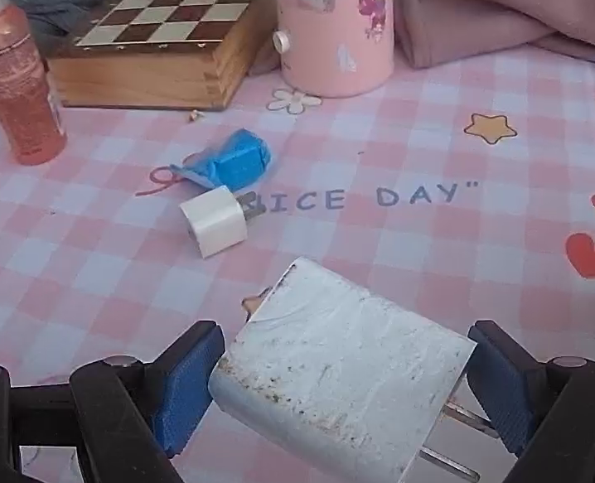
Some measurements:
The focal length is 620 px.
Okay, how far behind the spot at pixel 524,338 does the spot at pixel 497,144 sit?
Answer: roughly 10.3 cm
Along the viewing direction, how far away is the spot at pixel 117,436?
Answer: roughly 7.4 cm
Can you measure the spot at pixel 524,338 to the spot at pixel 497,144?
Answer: roughly 15.2 cm
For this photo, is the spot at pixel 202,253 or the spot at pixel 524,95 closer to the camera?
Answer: the spot at pixel 202,253
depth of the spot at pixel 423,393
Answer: roughly 11.7 cm
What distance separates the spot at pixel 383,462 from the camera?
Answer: roughly 11.0 cm
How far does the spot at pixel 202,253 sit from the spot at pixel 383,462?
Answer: roughly 23.4 cm
